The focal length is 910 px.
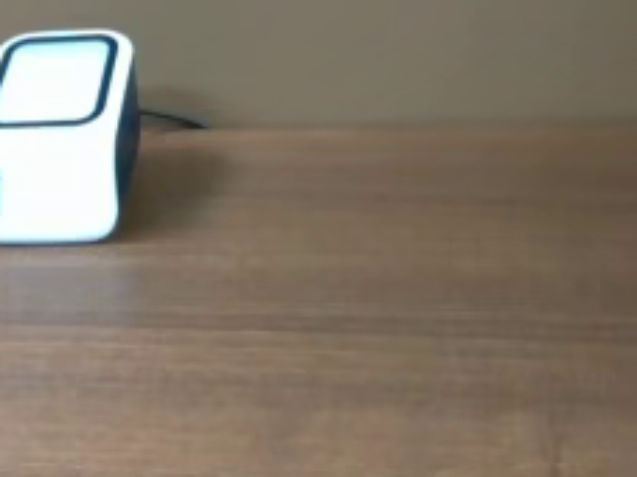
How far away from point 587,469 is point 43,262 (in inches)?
11.55

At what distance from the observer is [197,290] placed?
1.511 ft

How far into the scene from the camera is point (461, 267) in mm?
471

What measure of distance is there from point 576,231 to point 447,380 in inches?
5.66

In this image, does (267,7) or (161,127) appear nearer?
(267,7)

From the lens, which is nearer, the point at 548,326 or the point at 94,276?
the point at 548,326

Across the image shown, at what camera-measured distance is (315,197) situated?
0.54m

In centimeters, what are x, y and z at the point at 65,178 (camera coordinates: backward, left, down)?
(-48.4, 13.7, -3.3)

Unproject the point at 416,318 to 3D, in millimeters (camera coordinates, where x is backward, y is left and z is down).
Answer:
(-436, -45, 36)

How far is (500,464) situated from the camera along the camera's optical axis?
0.35 meters

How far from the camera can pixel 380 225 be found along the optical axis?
51.0 centimetres

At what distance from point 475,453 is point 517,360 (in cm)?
6.2

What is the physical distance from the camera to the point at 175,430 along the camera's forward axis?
1.226 feet

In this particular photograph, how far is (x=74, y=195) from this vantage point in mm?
489

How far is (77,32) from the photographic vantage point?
1.811ft

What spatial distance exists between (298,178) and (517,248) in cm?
14.7

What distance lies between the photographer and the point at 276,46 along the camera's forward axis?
0.61 meters

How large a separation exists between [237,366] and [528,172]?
0.796ft

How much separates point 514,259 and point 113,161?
0.22 m

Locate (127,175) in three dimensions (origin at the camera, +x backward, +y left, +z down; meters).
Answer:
(-0.526, 0.112, -0.037)

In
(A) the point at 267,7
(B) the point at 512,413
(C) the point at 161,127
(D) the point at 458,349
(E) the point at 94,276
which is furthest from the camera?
(C) the point at 161,127

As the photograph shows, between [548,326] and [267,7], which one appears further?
[267,7]

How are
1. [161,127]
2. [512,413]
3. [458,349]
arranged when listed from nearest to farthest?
[512,413]
[458,349]
[161,127]
